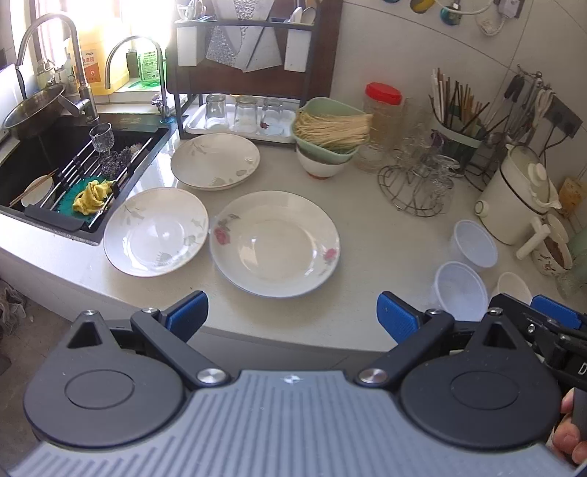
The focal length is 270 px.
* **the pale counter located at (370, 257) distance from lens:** 0.465 meters
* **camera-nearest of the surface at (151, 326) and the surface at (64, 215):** the surface at (151, 326)
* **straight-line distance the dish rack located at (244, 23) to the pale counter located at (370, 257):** 0.493 meters
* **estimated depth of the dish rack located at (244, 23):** 0.404 meters
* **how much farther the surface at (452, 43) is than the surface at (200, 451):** 0.449 meters
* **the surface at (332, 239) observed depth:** 0.440 meters
